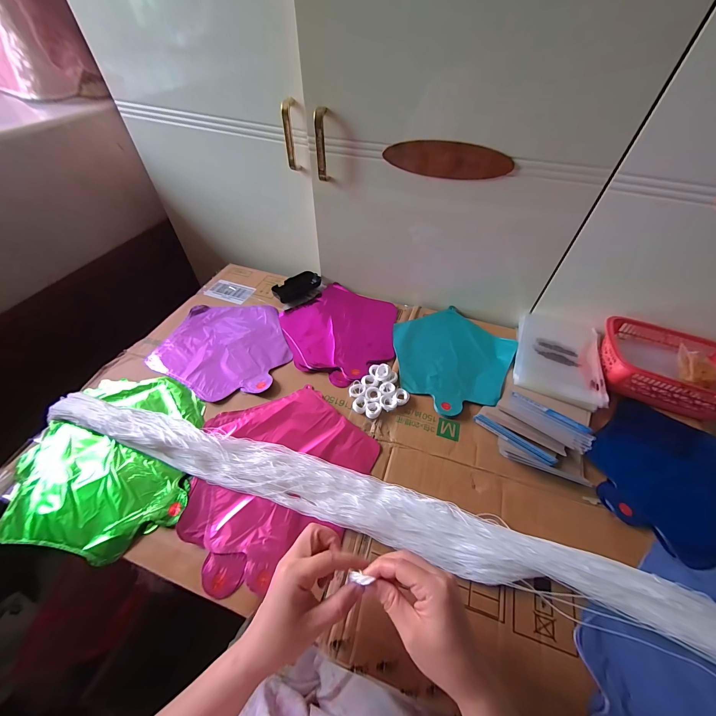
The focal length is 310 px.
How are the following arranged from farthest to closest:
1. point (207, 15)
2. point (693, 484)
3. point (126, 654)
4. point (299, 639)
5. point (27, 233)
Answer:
1. point (207, 15)
2. point (27, 233)
3. point (126, 654)
4. point (693, 484)
5. point (299, 639)

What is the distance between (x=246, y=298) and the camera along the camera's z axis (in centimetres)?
69.5

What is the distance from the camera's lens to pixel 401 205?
2.179ft

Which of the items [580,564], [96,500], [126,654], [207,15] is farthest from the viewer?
[207,15]

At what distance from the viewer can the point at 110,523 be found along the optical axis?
39.0 centimetres

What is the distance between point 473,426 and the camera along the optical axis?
0.488 metres

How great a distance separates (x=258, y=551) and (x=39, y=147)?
103.4 centimetres

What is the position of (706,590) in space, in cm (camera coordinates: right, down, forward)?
(41.9, 28.0, 36.7)

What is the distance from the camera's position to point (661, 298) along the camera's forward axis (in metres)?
0.646

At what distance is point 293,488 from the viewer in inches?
15.81

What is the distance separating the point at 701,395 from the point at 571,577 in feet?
1.223

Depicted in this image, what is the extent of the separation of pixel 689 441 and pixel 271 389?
28.47 inches

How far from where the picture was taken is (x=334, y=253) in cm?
68.9

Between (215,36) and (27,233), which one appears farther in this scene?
(215,36)

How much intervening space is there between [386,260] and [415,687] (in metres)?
0.695

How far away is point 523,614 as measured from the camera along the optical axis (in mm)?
344

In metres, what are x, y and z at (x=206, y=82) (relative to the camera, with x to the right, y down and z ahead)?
(-0.704, -1.275, 1.415)

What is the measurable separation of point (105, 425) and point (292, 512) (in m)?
0.308

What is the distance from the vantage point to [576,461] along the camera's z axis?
0.452m

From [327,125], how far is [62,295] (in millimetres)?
793

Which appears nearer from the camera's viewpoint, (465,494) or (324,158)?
(465,494)

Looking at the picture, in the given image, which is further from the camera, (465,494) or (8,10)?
(8,10)

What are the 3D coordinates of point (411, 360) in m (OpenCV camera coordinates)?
(0.099, 0.004, 0.570)
